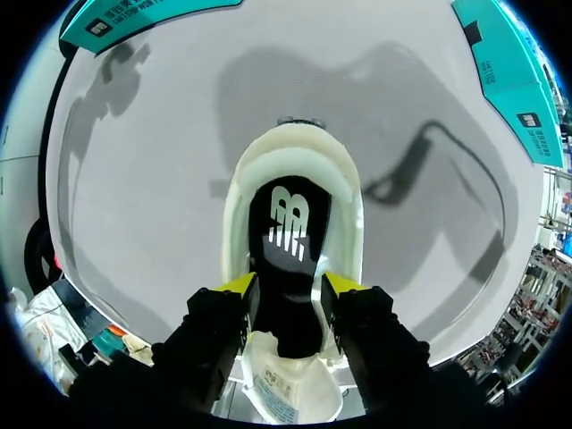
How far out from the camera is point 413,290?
20.0 cm

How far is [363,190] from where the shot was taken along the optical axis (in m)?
0.178

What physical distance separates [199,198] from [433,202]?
0.868ft

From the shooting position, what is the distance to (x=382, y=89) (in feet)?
0.516

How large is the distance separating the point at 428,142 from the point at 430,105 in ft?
0.166

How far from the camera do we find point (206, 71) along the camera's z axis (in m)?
0.155

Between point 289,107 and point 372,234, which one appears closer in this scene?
point 289,107

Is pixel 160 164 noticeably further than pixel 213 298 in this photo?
Yes

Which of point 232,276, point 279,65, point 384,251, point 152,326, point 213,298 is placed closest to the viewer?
point 213,298

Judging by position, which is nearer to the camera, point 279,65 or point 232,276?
point 232,276

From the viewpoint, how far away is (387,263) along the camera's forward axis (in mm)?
192

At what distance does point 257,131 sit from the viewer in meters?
0.169

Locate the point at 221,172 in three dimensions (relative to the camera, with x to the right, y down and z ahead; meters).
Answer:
(-0.068, -0.033, 0.176)

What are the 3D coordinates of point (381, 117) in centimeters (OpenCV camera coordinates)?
(9.3, -9.1, 16.4)

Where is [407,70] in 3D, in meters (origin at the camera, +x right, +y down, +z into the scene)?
(0.139, -0.162, 0.150)

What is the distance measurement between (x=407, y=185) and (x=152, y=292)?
1.207 feet

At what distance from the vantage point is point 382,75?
0.504 feet

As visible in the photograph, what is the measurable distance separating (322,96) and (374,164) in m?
0.084

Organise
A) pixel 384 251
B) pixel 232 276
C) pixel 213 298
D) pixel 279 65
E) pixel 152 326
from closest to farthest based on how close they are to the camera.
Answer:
pixel 213 298 < pixel 232 276 < pixel 279 65 < pixel 384 251 < pixel 152 326

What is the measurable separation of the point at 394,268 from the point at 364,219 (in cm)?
7.9

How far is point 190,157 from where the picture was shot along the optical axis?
173 mm

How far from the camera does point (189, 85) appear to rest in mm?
158

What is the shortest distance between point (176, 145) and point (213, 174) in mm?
58
